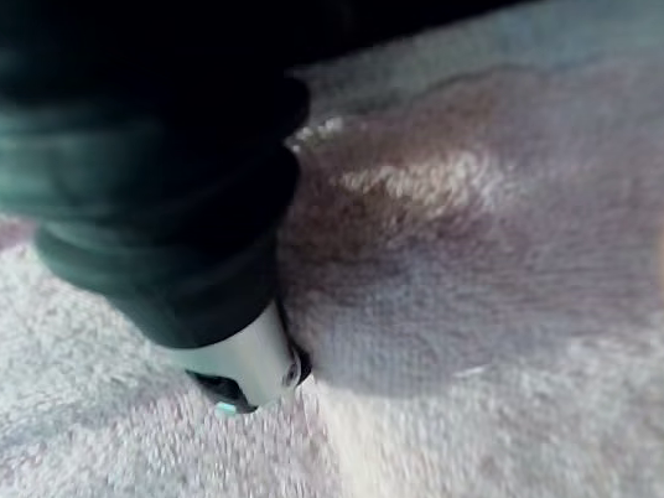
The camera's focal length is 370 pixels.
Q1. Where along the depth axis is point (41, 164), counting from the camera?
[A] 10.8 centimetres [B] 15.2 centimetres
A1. [A] 10.8 centimetres

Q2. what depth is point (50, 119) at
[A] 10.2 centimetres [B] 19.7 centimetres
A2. [A] 10.2 centimetres

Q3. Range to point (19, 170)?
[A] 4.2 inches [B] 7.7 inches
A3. [A] 4.2 inches

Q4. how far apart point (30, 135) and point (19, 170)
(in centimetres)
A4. 1.1 centimetres.

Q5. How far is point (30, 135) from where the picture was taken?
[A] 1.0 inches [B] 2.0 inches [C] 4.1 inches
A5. [C] 4.1 inches

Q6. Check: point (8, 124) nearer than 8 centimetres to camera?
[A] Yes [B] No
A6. [B] No

